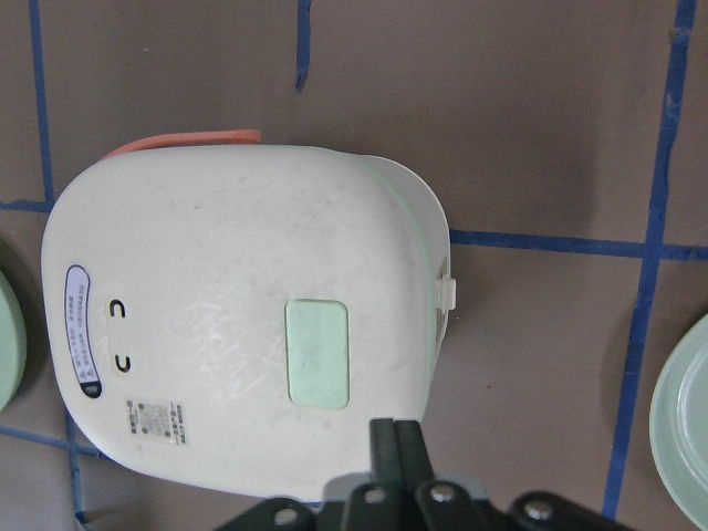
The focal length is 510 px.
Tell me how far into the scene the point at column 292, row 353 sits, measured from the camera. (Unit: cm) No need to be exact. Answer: Roughly 20 cm from the viewpoint.
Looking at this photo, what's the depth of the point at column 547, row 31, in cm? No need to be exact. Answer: Its depth is about 32 cm.
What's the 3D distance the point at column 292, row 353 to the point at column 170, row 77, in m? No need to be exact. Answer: About 0.29 m apart.
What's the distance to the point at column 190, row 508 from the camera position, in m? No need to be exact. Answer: About 0.48 m.
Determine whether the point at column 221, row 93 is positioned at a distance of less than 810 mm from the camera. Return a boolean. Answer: true
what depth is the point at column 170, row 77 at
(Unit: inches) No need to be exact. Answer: Approximately 16 in.
